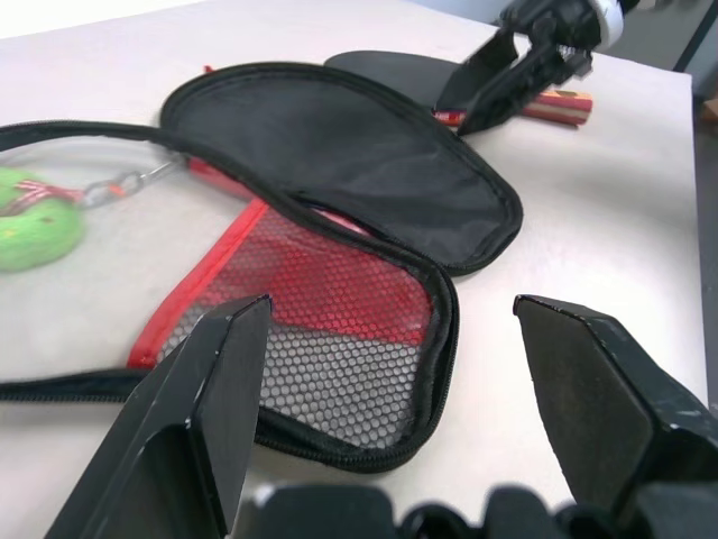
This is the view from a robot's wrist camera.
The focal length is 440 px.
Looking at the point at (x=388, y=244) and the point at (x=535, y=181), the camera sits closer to the point at (x=388, y=244).
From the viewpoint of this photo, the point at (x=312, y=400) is 15.8 centimetres away.
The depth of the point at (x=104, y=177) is 26.3 centimetres.
